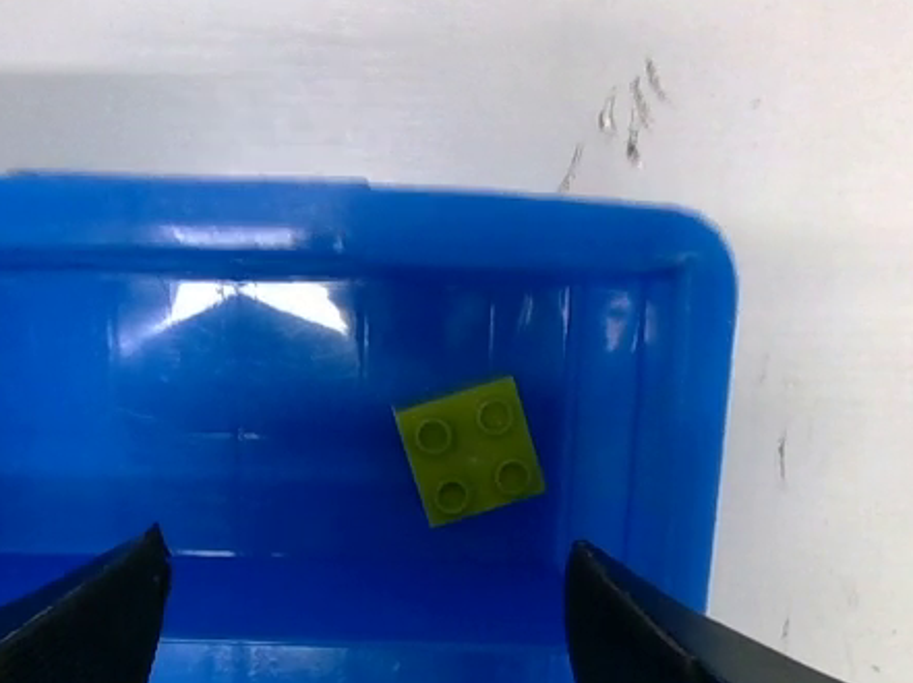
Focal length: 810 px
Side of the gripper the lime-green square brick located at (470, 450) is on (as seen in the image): right
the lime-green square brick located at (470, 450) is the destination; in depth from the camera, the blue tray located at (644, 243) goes farther
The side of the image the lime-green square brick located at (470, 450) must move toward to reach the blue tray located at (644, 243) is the right.
